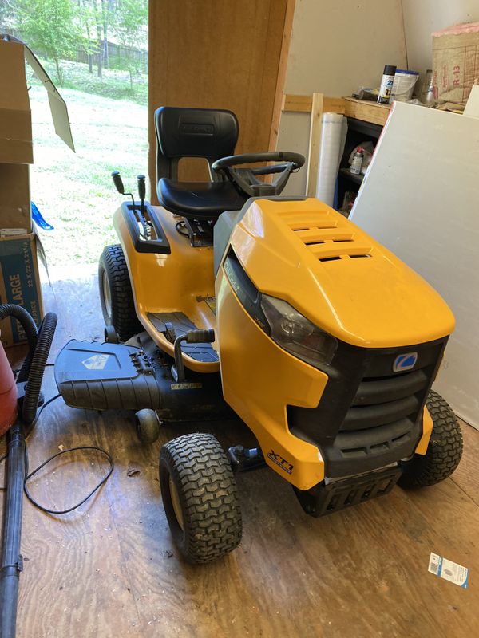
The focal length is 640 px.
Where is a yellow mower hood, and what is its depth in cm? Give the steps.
Location: (338, 275)
Opposite edges: (240, 221), (445, 336)
Size in the image = √((445 - 240)² + (336 - 221)²) = 235 px
Actual size ≈ 62.3 cm
Distance from the camera = focal length × actual size / size in the image = 640 × 62.3 / 235 = 169.7 cm
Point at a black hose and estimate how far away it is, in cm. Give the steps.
Location: (38, 368)
Opposite edges: (25, 424), (50, 313)
Size in the image = √((50 - 25)² + (424 - 313)²) = 114 px
Actual size ≈ 39.2 cm
Distance from the camera = focal length × actual size / size in the image = 640 × 39.2 / 114 = 220.1 cm
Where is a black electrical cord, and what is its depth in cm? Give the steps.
Location: (55, 456)
Opposite edges: (26, 496), (112, 459)
Size in the image = √((112 - 26)² + (496 - 459)²) = 94 px
Actual size ≈ 29.8 cm
Distance from the camera = focal length × actual size / size in the image = 640 × 29.8 / 94 = 202.9 cm
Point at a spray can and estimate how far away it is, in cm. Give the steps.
Location: (386, 84)
Opposite edges: (382, 104), (391, 64)
Size in the image = √((391 - 382)² + (104 - 64)²) = 41 px
Actual size ≈ 19.1 cm
Distance from the camera = focal length × actual size / size in the image = 640 × 19.1 / 41 = 298.1 cm
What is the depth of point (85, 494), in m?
2.022
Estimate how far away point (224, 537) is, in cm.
174.8
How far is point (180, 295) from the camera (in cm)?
249.1
